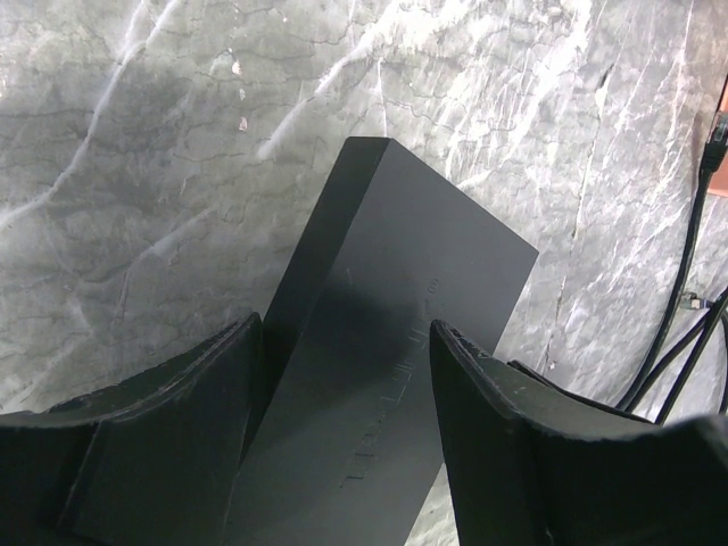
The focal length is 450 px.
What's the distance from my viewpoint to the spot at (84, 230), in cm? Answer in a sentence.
The spot at (84, 230) sits about 12.0 centimetres away.
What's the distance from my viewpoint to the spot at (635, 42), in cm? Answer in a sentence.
The spot at (635, 42) sits about 24.3 centimetres away.
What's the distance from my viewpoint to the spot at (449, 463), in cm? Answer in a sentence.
The spot at (449, 463) sits about 11.6 centimetres away.
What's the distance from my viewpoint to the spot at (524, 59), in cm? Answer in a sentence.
The spot at (524, 59) sits about 19.8 centimetres away.
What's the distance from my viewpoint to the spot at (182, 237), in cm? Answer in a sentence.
The spot at (182, 237) sits about 13.5 centimetres away.
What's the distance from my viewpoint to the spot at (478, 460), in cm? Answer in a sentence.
The spot at (478, 460) sits about 8.7 centimetres away.
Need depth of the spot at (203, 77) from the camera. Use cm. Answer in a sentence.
It's roughly 12.6 centimetres from the lens.
